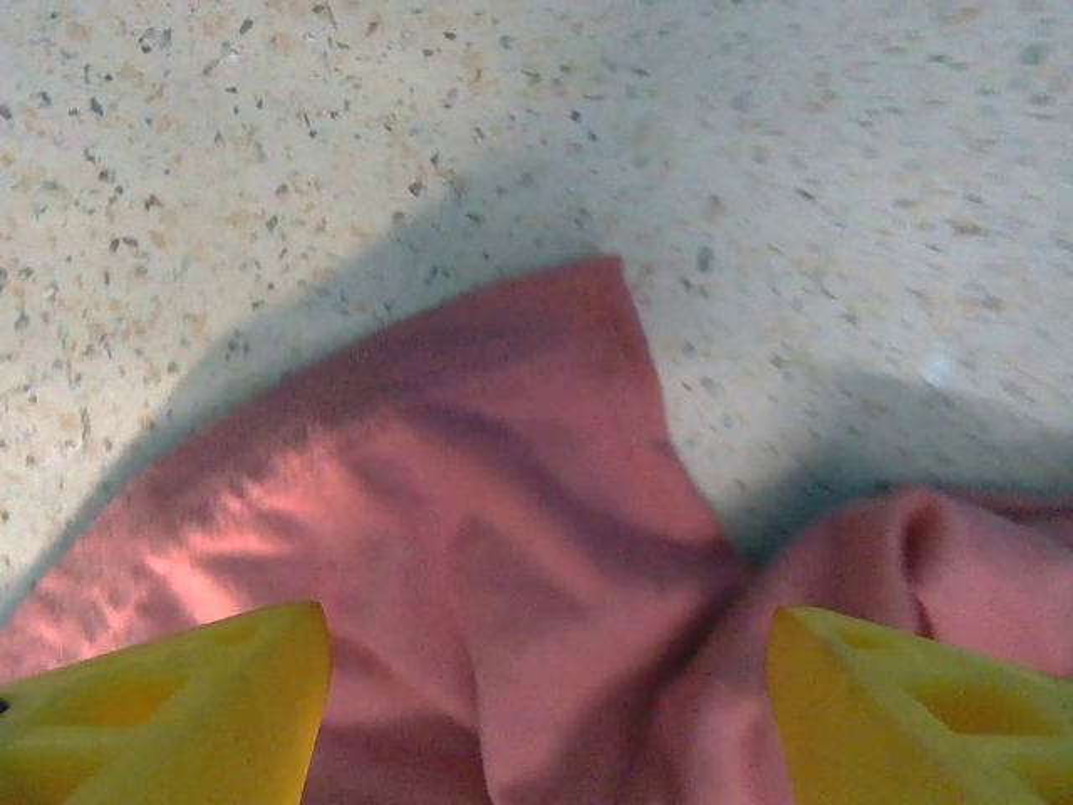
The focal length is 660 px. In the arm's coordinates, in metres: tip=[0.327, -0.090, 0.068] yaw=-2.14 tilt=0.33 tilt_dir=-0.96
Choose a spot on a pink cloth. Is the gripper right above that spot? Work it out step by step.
Pink cloth: pixel (549, 619)
Going straight down, the gripper lands at: (517, 523)
Error right in the image ≈ 0.007 m
Error up in the image ≈ -0.022 m
Image right, in the arm's axes = (cos(yaw), sin(yaw)) = (cos(-2.14), sin(-2.14)) = (-0.539, -0.842)
Image up, in the arm's axes = (-sin(yaw), cos(yaw)) = (0.842, -0.539)
Move = error right · image right + error up · image up = 0.007 · (-0.539, -0.842) + (-0.022) · (0.842, -0.539) = (-0.022, 0.006) m
Goal = tip + move = (0.327, -0.090) + (-0.022, 0.006) = (0.305, -0.084) m
Length of the move = √((-0.022)² + 0.006²) = 0.023 m
Lined up (within 0.02 m)? 0.023 ≥ 0.02, so no
